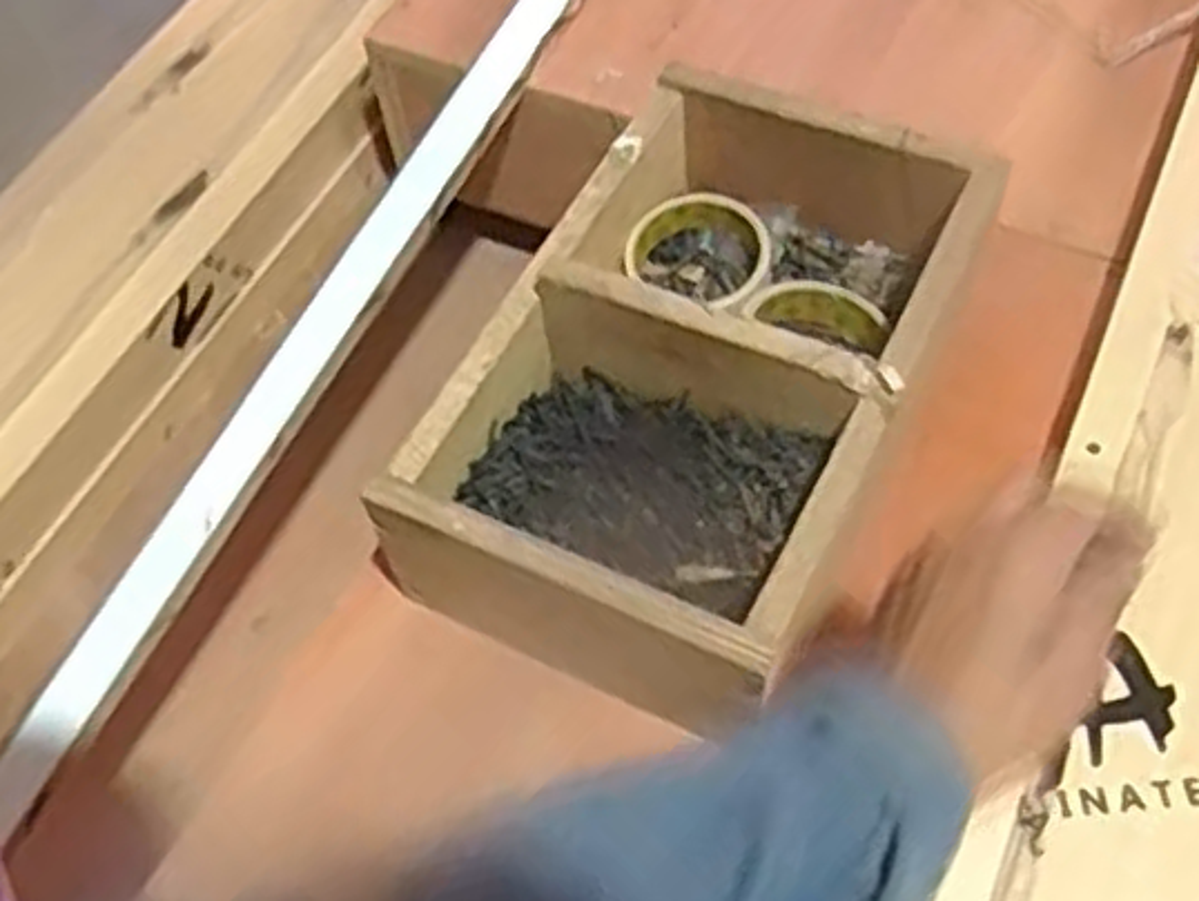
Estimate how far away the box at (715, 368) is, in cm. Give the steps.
Edges: (811, 103), (533, 658)
Real size ≈ 35.2 cm
Size in pixels = √((811 − 533)² + (658 − 103)²) = 621 px
Focal length ≈ 1280 px
Depth = focal length × real size ÷ size in pixels = 1280 × 35.2 ÷ 621 = 72.6 cm
